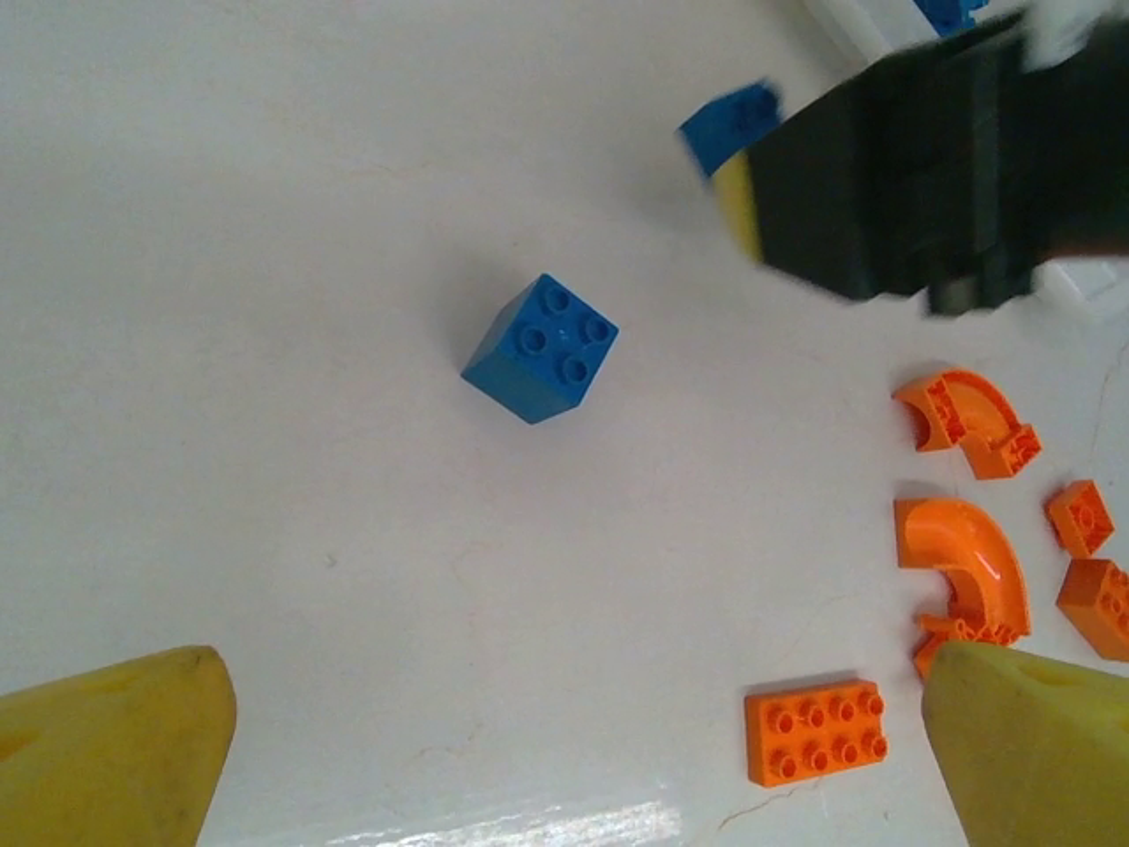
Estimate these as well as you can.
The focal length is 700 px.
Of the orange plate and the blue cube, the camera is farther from the orange plate.
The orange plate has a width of 3.3 cm.
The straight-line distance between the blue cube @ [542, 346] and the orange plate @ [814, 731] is 18.7 cm.
